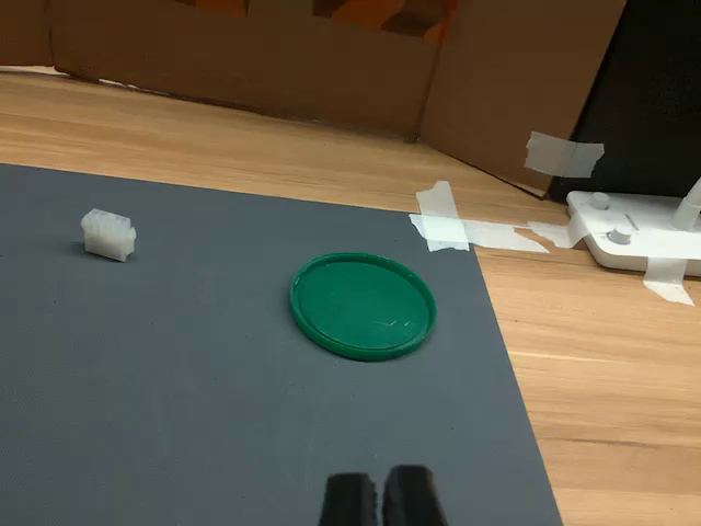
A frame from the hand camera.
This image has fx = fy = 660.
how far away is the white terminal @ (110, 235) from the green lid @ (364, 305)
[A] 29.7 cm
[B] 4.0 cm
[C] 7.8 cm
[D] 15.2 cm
D
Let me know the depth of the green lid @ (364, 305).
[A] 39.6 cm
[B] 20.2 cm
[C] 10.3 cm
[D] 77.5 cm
A
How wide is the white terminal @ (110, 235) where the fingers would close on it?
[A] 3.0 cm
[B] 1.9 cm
A
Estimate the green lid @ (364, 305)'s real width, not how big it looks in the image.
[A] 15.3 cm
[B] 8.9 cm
B
